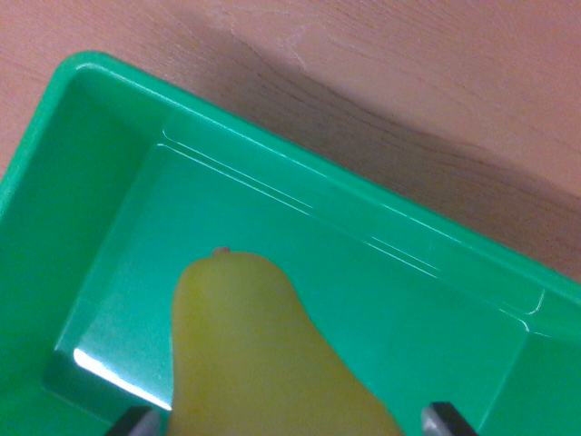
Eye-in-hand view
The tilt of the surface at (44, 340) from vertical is 9 degrees.
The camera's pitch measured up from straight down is 3 degrees.
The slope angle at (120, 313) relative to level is 1 degree.
